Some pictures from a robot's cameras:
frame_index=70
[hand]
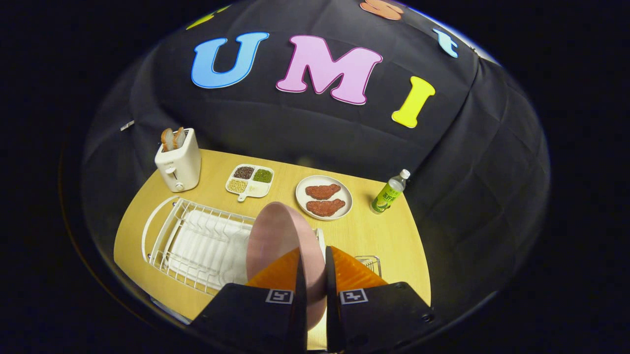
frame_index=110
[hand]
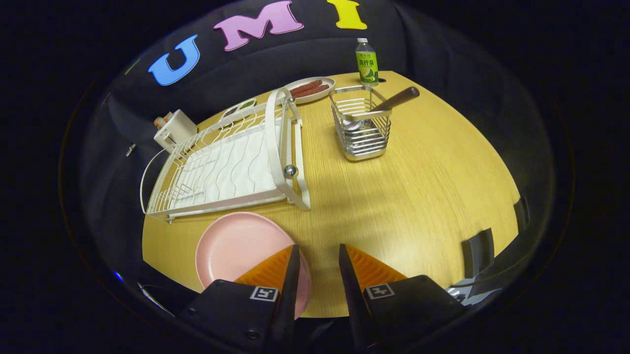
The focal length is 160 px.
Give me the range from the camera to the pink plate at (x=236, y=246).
Somewhere near 209 millimetres.
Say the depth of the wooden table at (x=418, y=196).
Roughly 192 millimetres.
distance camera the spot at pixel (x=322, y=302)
Looks like 146 millimetres.
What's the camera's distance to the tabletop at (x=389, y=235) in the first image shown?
Depth: 492 millimetres.
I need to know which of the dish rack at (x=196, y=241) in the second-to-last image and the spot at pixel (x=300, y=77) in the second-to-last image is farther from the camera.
The spot at pixel (x=300, y=77) in the second-to-last image is more distant.
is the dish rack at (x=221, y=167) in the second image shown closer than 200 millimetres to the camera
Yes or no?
No
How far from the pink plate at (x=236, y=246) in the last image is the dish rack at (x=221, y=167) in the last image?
I get 217 millimetres.
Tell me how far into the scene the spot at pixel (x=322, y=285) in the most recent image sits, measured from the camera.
It's 160 millimetres away.
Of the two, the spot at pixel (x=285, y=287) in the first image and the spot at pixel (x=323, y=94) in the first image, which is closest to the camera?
Closer: the spot at pixel (x=285, y=287) in the first image
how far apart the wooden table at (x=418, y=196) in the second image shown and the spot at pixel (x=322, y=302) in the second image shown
About 204 millimetres, straight-line.
